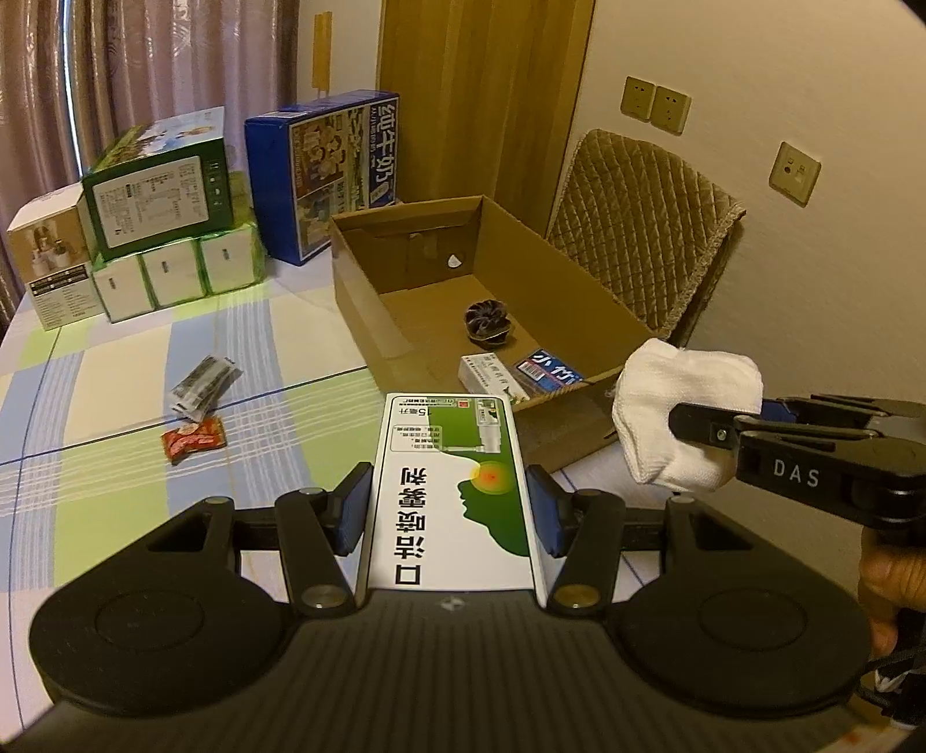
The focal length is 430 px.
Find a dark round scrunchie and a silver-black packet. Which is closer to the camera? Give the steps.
Dark round scrunchie: pixel (489, 324), depth ≈ 50.3 cm
Silver-black packet: pixel (203, 385), depth ≈ 40.7 cm
Compare the depths: 40.7 < 50.3
Closer: silver-black packet
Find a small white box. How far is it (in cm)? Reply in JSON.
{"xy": [489, 376], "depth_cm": 44.4}
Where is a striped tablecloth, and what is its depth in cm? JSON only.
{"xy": [116, 464], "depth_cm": 34.2}
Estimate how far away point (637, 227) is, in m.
0.796
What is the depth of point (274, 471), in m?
0.374
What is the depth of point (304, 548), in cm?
7.4
